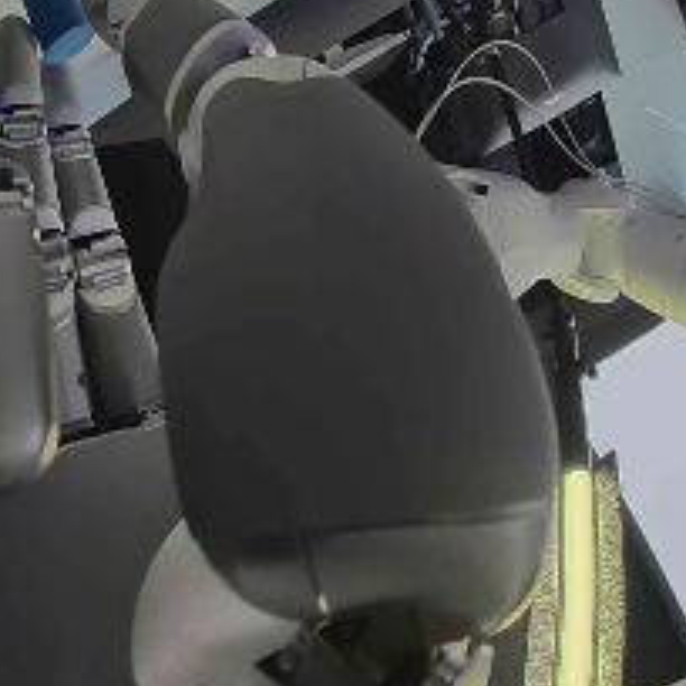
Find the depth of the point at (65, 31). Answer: ~8.9 cm
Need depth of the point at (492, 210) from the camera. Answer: ~40.8 cm
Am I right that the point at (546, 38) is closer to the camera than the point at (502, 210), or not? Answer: No
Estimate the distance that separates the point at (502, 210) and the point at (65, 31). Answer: ~39.4 cm
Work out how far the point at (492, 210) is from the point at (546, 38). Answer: ~137.6 cm
